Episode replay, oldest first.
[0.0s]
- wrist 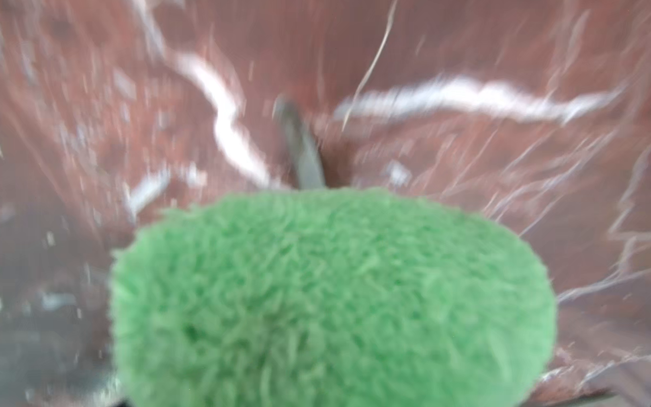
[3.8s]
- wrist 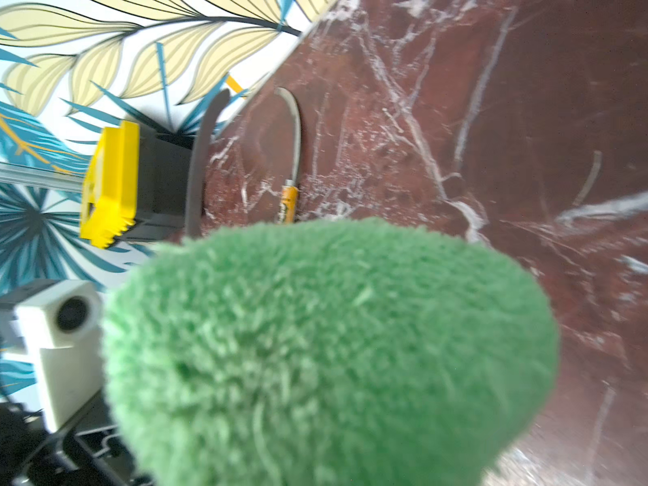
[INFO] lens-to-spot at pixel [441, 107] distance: 9.9 inches
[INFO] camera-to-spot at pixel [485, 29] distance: 9.1 inches
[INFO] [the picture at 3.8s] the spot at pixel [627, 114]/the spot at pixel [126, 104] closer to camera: The spot at pixel [627, 114]
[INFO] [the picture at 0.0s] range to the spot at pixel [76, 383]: 8.6 inches
